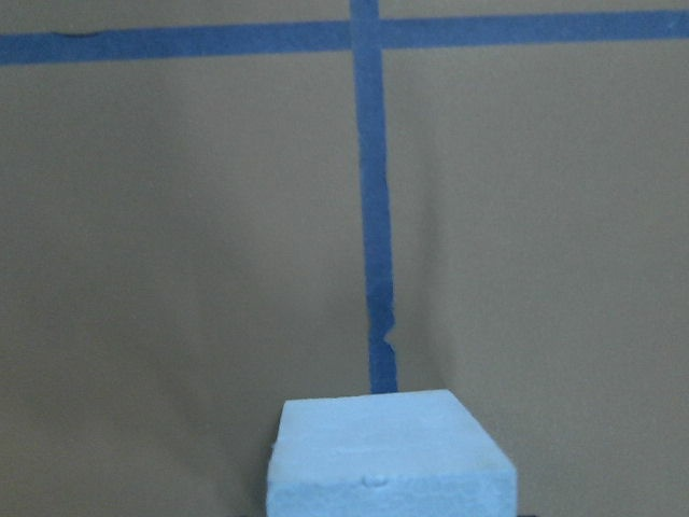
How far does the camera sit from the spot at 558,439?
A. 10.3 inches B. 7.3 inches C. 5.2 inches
B. 7.3 inches
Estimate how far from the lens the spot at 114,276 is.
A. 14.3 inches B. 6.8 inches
B. 6.8 inches
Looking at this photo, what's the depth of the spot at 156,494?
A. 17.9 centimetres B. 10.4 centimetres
A. 17.9 centimetres
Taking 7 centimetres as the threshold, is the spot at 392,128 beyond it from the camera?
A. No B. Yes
B. Yes
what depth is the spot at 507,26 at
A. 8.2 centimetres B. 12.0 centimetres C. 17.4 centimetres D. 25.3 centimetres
C. 17.4 centimetres
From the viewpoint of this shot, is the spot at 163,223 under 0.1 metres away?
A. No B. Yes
A. No
